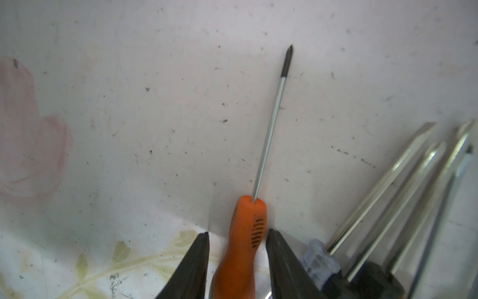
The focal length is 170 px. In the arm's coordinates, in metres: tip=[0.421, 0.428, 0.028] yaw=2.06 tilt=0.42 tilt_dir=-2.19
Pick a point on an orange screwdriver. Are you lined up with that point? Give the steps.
Orange screwdriver: pixel (245, 233)
Where the gripper would land: (237, 242)
Error right in the image ≈ 0.005 m
Error up in the image ≈ 0.010 m
Image right, in the arm's axes = (cos(yaw), sin(yaw)) = (cos(2.06), sin(2.06)) = (-0.470, 0.883)
Image up, in the arm's axes = (-sin(yaw), cos(yaw)) = (-0.883, -0.470)
Move = error right * image right + error up * image up = 0.005 * (-0.470, 0.883) + 0.010 * (-0.883, -0.470) = (-0.011, 0.000) m
New position = tip + move = (0.421, 0.428) + (-0.011, 0.000) = (0.410, 0.428) m
Length of the move = sqrt((-0.011)^2 + 0.000^2) = 0.011 m
Lined up (within 0.02 m)? 0.011 < 0.02, so yes
